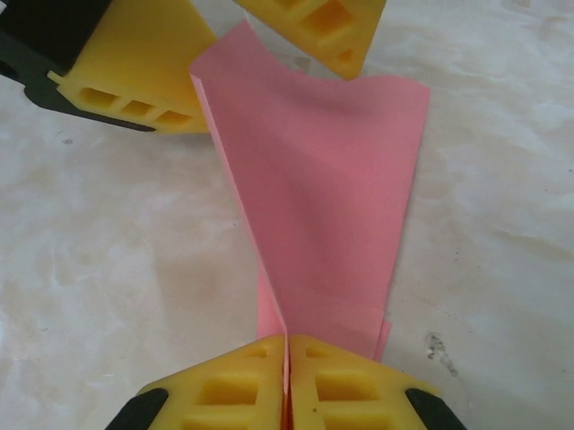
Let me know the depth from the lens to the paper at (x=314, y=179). Somewhere near 5 in.
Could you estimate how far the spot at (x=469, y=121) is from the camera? About 6 in from the camera.
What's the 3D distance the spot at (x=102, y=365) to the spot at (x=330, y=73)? ~6 in
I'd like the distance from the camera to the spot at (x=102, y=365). Somewhere near 4 in.
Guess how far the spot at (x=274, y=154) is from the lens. I'd say 5 in.
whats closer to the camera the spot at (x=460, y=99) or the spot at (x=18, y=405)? The spot at (x=18, y=405), it seems.
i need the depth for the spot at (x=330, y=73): About 7 in.
